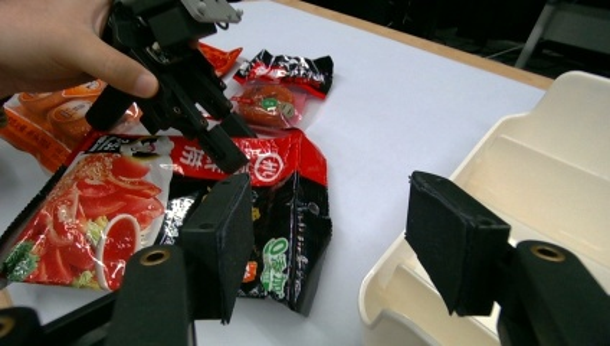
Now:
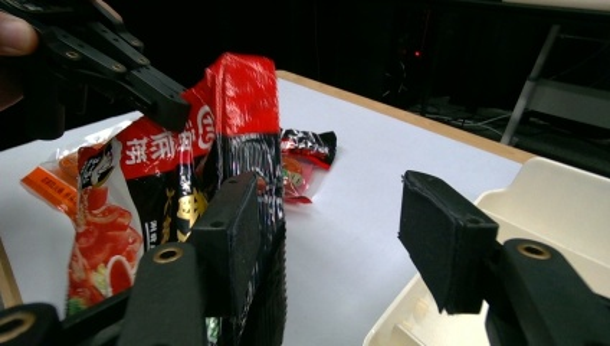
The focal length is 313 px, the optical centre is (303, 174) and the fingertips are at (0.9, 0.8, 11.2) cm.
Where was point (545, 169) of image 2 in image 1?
[581, 86]
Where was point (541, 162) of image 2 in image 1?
[577, 77]
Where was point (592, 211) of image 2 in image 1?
out of view
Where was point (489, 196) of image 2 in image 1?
[508, 122]
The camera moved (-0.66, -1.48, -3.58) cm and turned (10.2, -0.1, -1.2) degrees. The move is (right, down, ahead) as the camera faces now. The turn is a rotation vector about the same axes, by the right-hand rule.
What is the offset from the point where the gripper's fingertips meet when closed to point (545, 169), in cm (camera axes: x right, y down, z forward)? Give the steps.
Match in image 1: (581, 86)
Lens distortion: small
With the camera's turn undone = (581, 86) rotated by (-10.2, 0.1, 1.2) degrees = (574, 149)
Parallax in x = 574 − 545 = 29 px
Pixels from centre = 574 − 303 = 271 px
Depth = (focal length × move right − pixels from centre × move ahead) ÷ parallax = (313 × (-0.66) − 271 × (-3.58)) ÷ 29 = (-206.58 − (-970.18)) ÷ 29 = 763.6 ÷ 29 = 26.3 cm
Right of the camera ≈ 20.6 cm
Down from the camera ≈ -0.4 cm
Offset = (right, down, depth) − fingertips = (20.6, -0.4, 26.3) − (0.9, 0.8, 11.2) = (19.7, -1.2, 15.1) cm
If I closed now, would that point be between the fingertips? no
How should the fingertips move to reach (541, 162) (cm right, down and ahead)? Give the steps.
Match in image 1: (577, 77)
Lens distortion: small
With the camera's turn undone = (577, 77) rotated by (-10.2, 0.1, 1.2) degrees = (569, 141)
Parallax in x = 569 − 541 = 28 px
Pixels from centre = 569 − 303 = 266 px
Depth = (focal length × move right − pixels from centre × move ahead) ÷ parallax = (313 × (-0.66) − 266 × (-3.58)) ÷ 28 = (-206.58 − (-952.28)) ÷ 28 = 745.7 ÷ 28 = 26.6 cm
Right of the camera ≈ 20.4 cm
Down from the camera ≈ -1.0 cm
Offset = (right, down, depth) − fingertips = (20.4, -1.0, 26.6) − (0.9, 0.8, 11.2) = (19.5, -1.8, 15.4) cm
If I closed now, would that point be between the fingertips? no
